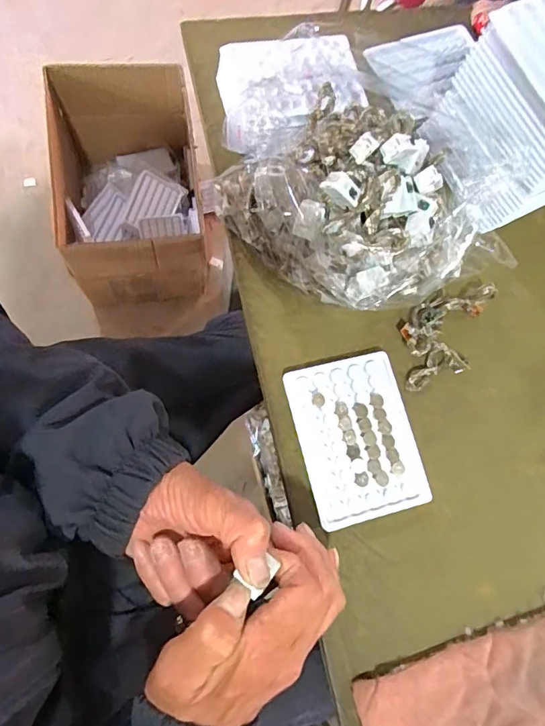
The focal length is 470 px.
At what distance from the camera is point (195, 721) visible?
10.03 inches

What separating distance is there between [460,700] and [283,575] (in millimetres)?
198

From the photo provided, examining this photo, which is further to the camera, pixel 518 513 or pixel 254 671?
pixel 518 513

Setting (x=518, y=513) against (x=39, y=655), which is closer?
(x=39, y=655)

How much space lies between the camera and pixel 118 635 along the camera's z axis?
0.36 metres

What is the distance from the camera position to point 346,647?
13.98 inches

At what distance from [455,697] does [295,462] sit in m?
0.21

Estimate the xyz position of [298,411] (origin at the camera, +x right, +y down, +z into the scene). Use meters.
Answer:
(0.021, 0.040, 0.387)

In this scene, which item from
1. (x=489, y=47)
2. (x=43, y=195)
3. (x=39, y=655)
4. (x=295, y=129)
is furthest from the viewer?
(x=43, y=195)

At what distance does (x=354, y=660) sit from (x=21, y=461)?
28.2 centimetres

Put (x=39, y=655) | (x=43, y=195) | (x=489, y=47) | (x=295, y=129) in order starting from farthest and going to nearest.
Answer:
1. (x=43, y=195)
2. (x=489, y=47)
3. (x=295, y=129)
4. (x=39, y=655)

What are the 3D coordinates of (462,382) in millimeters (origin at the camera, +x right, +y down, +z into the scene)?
(173, 17, 424)

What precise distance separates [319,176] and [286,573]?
27.7 cm

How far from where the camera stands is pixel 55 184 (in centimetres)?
92.5

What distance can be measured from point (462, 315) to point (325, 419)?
0.17m

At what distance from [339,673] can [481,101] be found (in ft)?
1.57

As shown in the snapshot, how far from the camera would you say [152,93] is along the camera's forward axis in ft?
3.44

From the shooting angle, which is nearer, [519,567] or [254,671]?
[254,671]

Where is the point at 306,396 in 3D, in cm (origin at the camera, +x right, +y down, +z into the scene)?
(2.8, 2.8, 39.0)

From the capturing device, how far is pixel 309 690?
20.52 inches

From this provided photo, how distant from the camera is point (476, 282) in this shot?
0.45 metres

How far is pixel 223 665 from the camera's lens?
0.24 m

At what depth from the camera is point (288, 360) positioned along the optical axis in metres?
0.41
